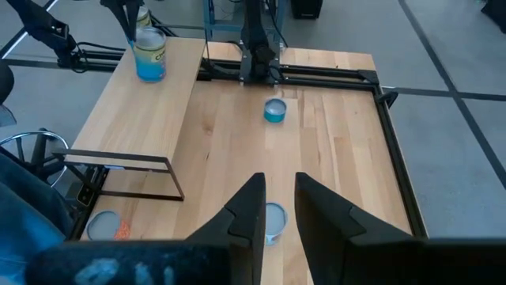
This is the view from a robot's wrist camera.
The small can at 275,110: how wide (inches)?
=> 2.5 inches
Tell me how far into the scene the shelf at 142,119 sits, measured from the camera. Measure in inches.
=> 20.8 inches
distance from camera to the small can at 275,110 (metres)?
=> 0.716 metres
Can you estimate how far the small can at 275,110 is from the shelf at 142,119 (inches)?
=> 13.8 inches
